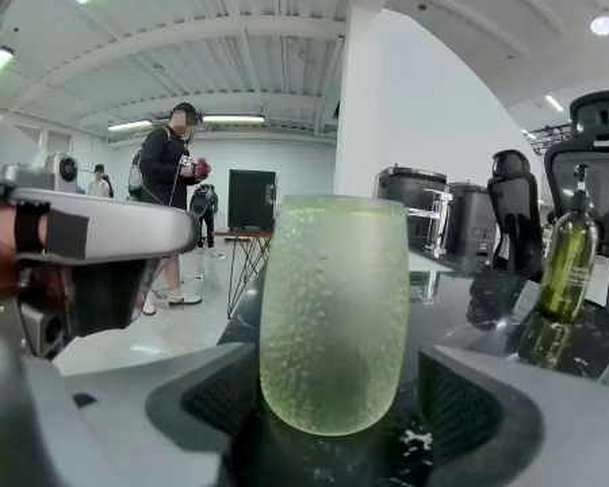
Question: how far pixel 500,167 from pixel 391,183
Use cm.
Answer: 84.4 cm.

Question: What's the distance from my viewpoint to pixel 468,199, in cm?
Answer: 166.1 cm.

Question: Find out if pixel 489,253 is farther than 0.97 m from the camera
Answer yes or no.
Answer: Yes.

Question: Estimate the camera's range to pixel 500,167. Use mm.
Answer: 893 mm.

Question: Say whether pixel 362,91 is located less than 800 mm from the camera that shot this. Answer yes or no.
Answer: No.

